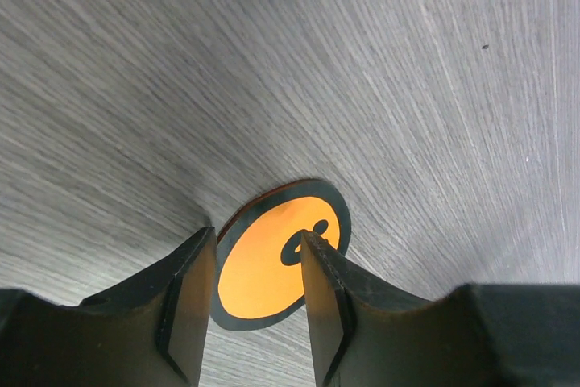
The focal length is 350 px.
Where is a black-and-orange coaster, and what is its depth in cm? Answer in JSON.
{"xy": [259, 286], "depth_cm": 17.8}
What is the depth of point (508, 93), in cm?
20.2
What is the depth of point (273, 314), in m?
0.19
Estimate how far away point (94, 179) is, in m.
0.12
